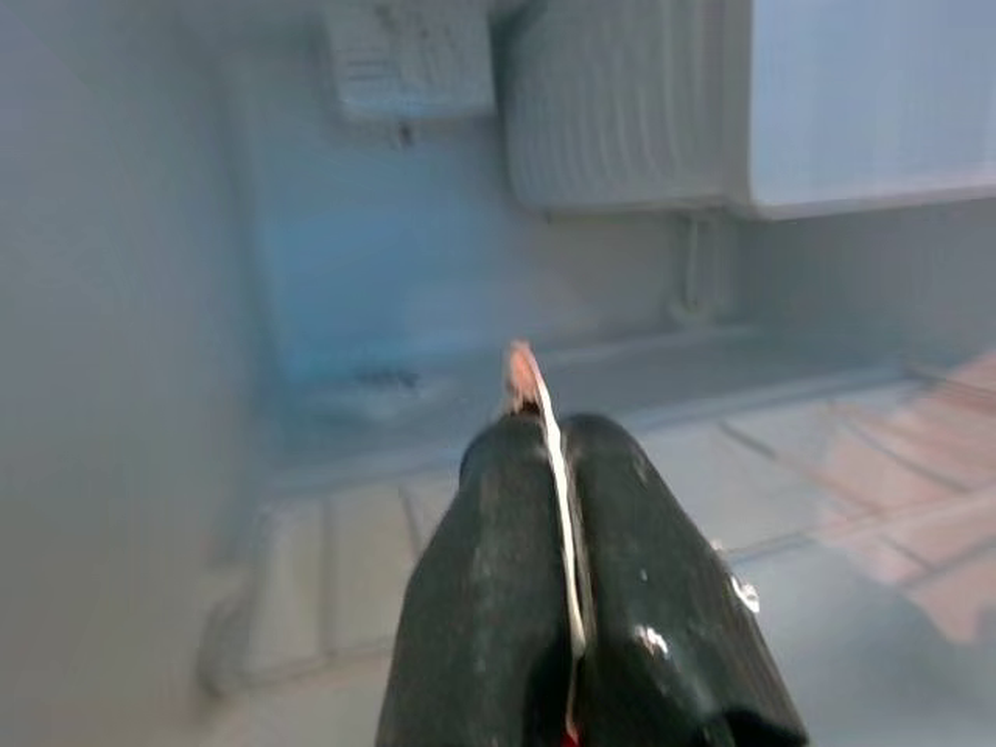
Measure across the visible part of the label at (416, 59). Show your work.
Real span ≈ 7.8 cm
Edge pixels: (333, 65), (490, 54)
Apparent span = sqrt((490 - 333)^2 + (65 - 54)^2) = 157 px
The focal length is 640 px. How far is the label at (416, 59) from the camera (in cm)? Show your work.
Distance = focal length * real span / apparent span = 640 * 7.8 / 157 = 31.8 cm
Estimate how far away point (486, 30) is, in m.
0.317
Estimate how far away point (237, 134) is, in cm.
34.4
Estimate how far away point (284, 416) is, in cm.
34.6
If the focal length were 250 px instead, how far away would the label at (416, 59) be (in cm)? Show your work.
Distance = focal length * real span / apparent span = 250 * 7.8 / 157 = 12.4 cm
